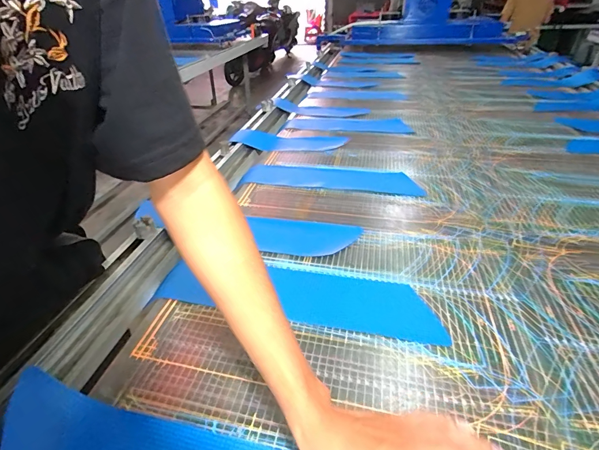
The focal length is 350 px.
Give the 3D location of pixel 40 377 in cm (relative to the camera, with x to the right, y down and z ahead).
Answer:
(-29.9, 17.4, 40.0)

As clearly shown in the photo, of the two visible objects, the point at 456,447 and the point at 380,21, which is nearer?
the point at 456,447

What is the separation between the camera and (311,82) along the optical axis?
1.796 metres

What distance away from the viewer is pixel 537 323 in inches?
20.67

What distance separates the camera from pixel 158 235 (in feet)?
2.173

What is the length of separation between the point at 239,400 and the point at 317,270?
24.6 centimetres

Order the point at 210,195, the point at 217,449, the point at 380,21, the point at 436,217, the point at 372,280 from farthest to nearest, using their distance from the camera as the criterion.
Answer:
the point at 380,21 → the point at 436,217 → the point at 372,280 → the point at 217,449 → the point at 210,195

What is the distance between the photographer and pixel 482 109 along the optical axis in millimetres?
1451

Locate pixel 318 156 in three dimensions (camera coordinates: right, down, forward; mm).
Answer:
(53, -201, 1010)

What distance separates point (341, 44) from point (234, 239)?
8.407 feet

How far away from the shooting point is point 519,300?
0.561 metres

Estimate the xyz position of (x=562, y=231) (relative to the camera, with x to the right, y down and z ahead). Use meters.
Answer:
(0.520, 0.010, 0.716)

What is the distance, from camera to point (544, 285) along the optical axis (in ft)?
1.930

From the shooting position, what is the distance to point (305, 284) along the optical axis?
23.50 inches

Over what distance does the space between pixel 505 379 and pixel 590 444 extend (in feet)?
0.289

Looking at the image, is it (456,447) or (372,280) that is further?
(372,280)

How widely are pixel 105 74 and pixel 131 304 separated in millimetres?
424

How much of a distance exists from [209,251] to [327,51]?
2.475 metres

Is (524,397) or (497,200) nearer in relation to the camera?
(524,397)

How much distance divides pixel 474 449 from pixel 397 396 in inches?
4.47

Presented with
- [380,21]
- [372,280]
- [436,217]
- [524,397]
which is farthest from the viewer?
[380,21]

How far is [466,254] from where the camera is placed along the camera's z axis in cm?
64.4

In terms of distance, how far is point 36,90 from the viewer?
24.5 centimetres
